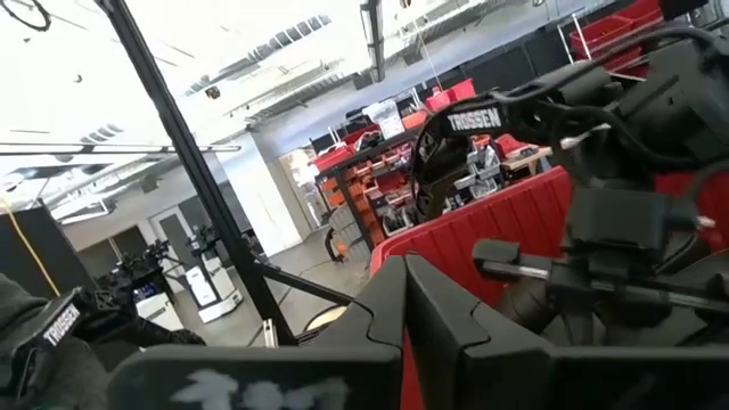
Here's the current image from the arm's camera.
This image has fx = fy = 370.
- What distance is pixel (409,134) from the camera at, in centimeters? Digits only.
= 224.3
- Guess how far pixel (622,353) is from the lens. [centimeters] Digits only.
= 3.4
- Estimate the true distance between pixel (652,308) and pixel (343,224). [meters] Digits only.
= 2.573
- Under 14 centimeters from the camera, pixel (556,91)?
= nope
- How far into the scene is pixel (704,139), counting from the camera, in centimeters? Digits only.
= 21.8
